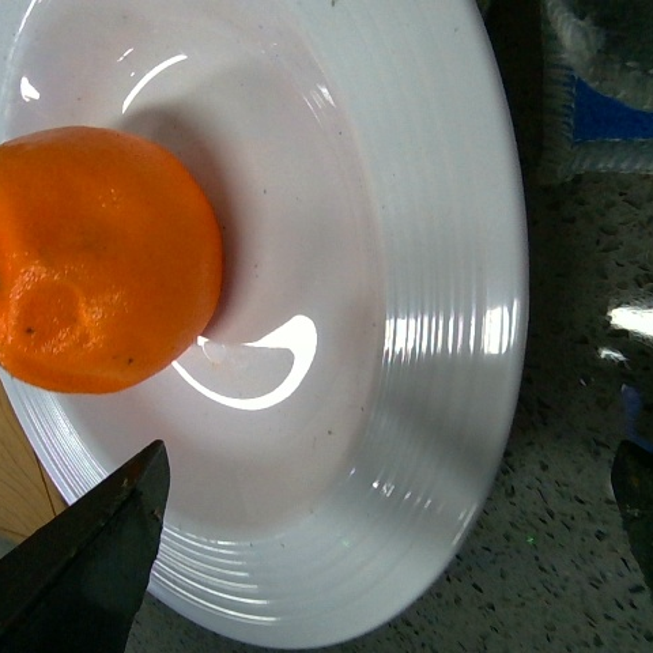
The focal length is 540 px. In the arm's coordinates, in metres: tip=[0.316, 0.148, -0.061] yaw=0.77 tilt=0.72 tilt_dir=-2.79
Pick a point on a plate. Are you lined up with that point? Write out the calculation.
Plate: at (444, 395)
Where the gripper would land if it went straight down: (411, 433)
Error right in the picture ≈ 0.007 m
Error up in the picture ≈ 0.010 m
Picture right, in the arm's axes = (cos(yaw), sin(yaw)) = (cos(0.77), sin(0.77)) = (0.718, 0.696)
Picture up, in the arm's axes = (-sin(yaw), cos(yaw)) = (-0.696, 0.718)
Move = error right × picture right + error up × picture up = 0.007 × (0.718, 0.696) + 0.010 × (-0.696, 0.718) = (-0.002, 0.012) m
Goal = tip + move = (0.316, 0.148) + (-0.002, 0.012) = (0.314, 0.160) m
Length of the move = √((-0.002)² + 0.012²) = 0.012 m
Lined up (within 0.02 m)? 0.012 < 0.02, so yes
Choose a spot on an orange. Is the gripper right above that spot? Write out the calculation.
Orange: at (85, 260)
Where the gripper would land if it went straight down: (411, 433)
Error right in the picture ≈ -0.075 m
Error up in the picture ≈ 0.031 m
Picture right, in the arm's axes = (cos(yaw), sin(yaw)) = (cos(0.77), sin(0.77)) = (0.718, 0.696)
Picture up, in the arm's axes = (-sin(yaw), cos(yaw)) = (-0.696, 0.718)
Move = error right × picture right + error up × picture up = -0.075 × (0.718, 0.696) + 0.031 × (-0.696, 0.718) = (-0.075, -0.030) m
Goal = tip + move = (0.316, 0.148) + (-0.075, -0.030) = (0.241, 0.118) m
Length of the move = √((-0.075)² + (-0.030)²) = 0.081 m
Lined up (within 0.02 m)? 0.081 ≥ 0.02, so no
